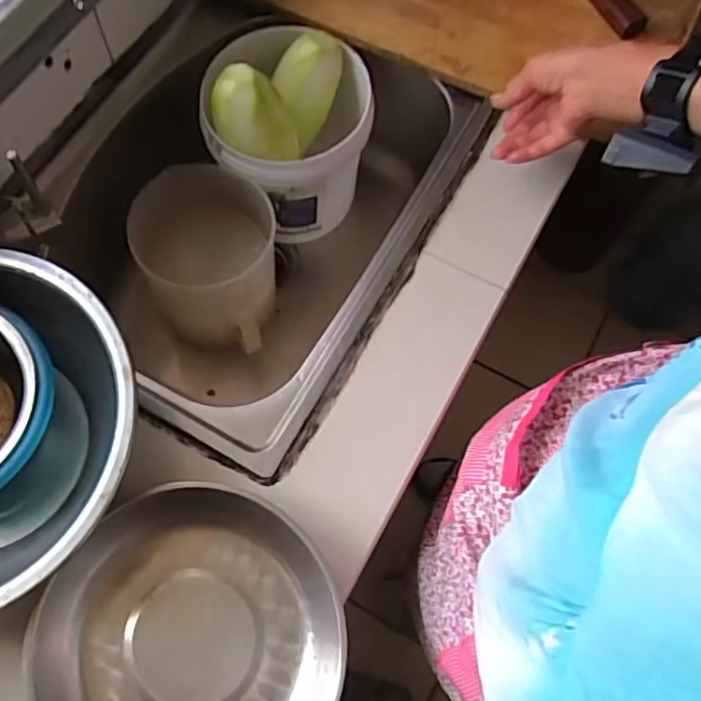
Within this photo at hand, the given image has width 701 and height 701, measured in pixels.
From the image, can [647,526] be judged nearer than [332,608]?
Yes

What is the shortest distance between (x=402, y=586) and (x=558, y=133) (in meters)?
0.995

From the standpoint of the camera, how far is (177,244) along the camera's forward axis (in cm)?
75.7

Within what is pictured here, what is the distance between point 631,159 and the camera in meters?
0.532

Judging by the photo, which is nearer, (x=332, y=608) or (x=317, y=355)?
(x=332, y=608)

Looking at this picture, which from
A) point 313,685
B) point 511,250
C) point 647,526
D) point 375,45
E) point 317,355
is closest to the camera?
point 647,526

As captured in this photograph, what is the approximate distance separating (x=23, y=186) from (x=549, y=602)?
56.9cm

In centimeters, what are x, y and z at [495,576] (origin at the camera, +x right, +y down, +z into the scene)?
(7.9, 12.5, 34.7)

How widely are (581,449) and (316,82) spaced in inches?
21.84

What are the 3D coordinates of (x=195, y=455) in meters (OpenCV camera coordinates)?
(-0.144, 0.098, 0.564)

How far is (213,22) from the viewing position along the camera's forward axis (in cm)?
78.6

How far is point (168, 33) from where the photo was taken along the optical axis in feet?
2.543

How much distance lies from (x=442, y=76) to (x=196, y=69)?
0.322 meters

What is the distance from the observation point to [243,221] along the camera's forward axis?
0.775 metres

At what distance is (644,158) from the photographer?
0.526 m

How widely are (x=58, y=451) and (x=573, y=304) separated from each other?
130.5cm

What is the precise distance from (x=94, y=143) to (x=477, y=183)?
437mm

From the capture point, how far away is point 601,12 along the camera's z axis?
754 millimetres

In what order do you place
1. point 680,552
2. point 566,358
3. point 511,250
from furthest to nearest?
point 566,358, point 511,250, point 680,552

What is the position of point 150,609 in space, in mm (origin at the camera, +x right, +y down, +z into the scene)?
(-172, 223, 513)

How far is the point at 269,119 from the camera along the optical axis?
68.5 cm

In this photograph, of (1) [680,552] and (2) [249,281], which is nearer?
(1) [680,552]

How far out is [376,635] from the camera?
1276 millimetres
